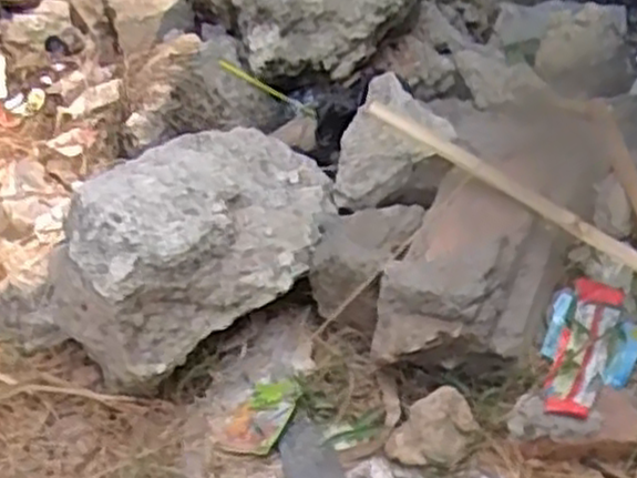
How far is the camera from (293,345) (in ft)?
3.396

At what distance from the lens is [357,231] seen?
969 mm

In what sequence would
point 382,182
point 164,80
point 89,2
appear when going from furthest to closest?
point 89,2 > point 164,80 > point 382,182

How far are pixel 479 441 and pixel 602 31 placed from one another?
704mm

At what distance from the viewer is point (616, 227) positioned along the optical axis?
1.052m

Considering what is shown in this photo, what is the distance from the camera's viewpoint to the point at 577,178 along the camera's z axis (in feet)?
3.599

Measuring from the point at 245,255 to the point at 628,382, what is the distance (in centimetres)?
44.6

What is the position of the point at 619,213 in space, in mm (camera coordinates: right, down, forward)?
(375, -32, 1047)

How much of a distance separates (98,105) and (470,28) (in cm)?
62.1

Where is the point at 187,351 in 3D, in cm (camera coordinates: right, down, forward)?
(-14.0, 12.0, 91.9)

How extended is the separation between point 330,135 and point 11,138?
1.784 feet

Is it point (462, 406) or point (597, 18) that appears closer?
point (462, 406)

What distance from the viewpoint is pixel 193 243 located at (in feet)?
2.861

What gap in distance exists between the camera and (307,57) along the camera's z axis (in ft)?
3.916

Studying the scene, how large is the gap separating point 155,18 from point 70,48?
17.2cm

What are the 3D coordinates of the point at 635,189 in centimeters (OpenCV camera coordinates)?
(39.3, -6.2, 104.5)

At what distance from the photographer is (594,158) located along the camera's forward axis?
110.1cm

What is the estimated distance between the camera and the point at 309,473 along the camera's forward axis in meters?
0.885

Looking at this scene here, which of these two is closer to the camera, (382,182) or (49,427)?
(49,427)

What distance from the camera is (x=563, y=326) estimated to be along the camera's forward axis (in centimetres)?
96.8

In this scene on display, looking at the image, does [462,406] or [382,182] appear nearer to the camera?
[462,406]

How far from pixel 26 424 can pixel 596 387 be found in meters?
0.633

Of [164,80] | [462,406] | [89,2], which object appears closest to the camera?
[462,406]
